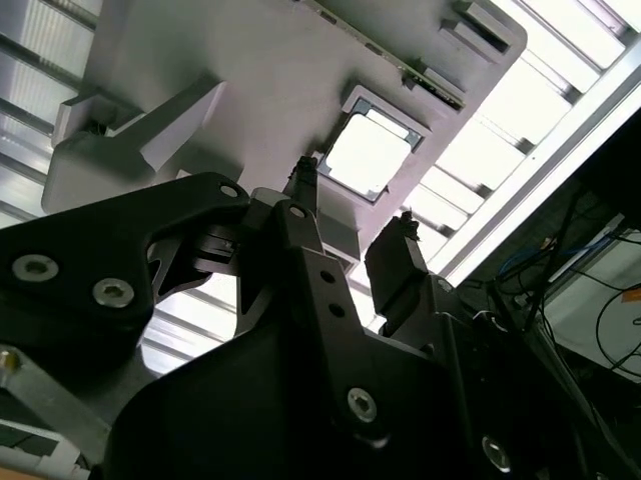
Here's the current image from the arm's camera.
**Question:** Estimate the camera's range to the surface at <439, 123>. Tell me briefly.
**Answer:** Roughly 25.3 cm.

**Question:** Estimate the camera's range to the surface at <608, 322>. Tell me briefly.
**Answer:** Roughly 129.0 cm.

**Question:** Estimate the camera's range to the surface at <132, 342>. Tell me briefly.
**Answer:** Roughly 6.6 cm.

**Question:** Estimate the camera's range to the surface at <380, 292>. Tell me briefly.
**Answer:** Roughly 14.2 cm.

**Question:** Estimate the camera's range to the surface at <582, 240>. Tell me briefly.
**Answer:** Roughly 113.3 cm.

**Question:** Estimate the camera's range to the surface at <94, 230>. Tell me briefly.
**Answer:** Roughly 7.6 cm.

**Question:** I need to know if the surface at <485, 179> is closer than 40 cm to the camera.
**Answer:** Yes

